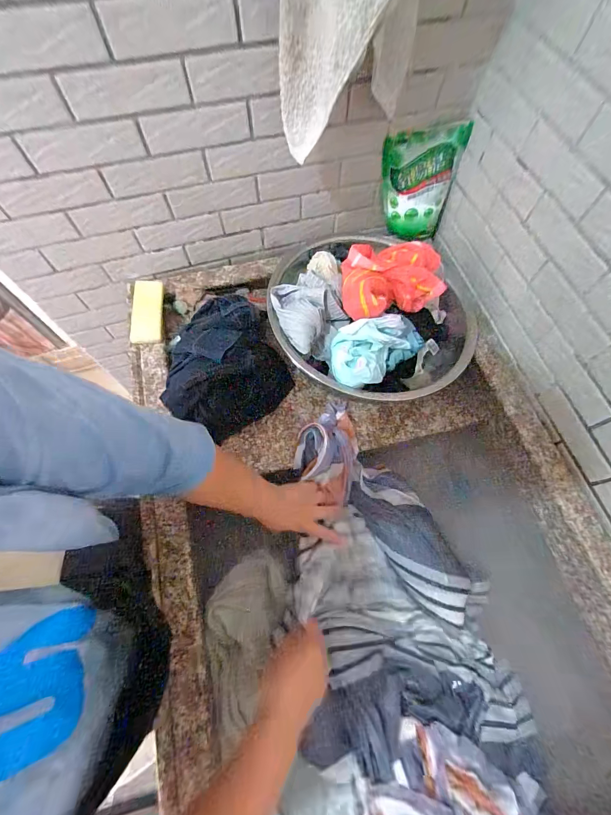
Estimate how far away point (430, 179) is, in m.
0.611
